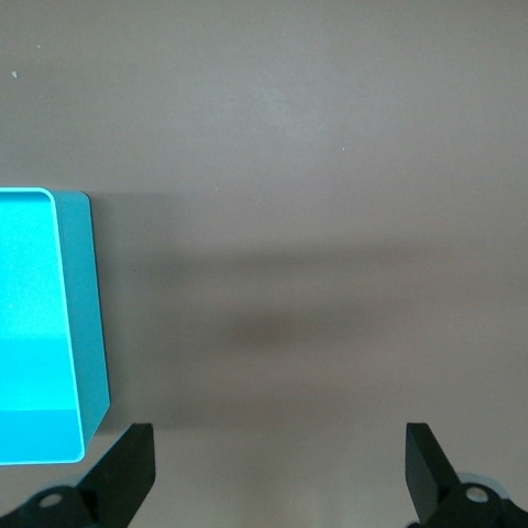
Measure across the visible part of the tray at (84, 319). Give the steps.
Real size ≈ 33.9 cm
Edges: (31, 188), (31, 463)
Size in pixels = 463 − 188 = 275 px
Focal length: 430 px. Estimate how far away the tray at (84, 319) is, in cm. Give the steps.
Distance = focal length × real size / size in pixels = 430 × 33.9 / 275 = 53.0 cm
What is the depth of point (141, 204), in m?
0.537
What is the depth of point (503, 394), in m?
0.626
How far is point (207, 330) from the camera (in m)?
0.581
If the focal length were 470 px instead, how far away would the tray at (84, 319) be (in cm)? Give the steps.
Distance = focal length × real size / size in pixels = 470 × 33.9 / 275 = 57.9 cm
